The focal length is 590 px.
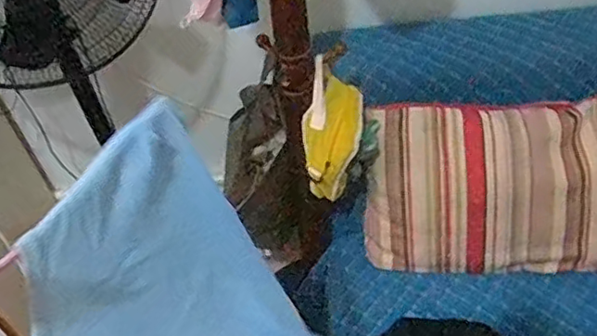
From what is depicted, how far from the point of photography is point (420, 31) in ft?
3.96

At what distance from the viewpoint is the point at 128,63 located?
131.5 centimetres

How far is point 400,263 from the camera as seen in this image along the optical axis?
1.20 meters

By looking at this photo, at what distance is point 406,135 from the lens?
110.9cm

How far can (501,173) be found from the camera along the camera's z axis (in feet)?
3.69

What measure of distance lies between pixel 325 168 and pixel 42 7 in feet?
1.76

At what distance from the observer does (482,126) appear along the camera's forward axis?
3.630ft

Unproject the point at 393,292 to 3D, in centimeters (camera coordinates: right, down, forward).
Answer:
(19.5, 25.5, 118.5)

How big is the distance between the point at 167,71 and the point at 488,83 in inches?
27.95

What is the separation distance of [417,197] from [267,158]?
0.32m

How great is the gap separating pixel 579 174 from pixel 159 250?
39.06 inches

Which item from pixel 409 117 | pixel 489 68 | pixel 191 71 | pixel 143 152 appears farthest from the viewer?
pixel 191 71

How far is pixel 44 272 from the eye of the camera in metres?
0.30

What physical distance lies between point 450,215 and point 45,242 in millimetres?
960

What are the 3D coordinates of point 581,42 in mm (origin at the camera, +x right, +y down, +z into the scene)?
(585, -259, 1196)

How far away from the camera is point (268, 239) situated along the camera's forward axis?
4.196 ft

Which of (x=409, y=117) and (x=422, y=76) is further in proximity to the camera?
(x=422, y=76)

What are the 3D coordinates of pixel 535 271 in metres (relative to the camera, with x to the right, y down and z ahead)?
(0.476, 0.207, 1.154)

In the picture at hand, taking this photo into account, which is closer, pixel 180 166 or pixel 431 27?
pixel 180 166

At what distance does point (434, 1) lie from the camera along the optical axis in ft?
4.75

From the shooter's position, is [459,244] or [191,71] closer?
[459,244]

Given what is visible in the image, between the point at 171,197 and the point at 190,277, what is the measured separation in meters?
0.07

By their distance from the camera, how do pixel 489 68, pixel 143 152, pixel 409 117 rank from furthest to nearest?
pixel 489 68 → pixel 409 117 → pixel 143 152
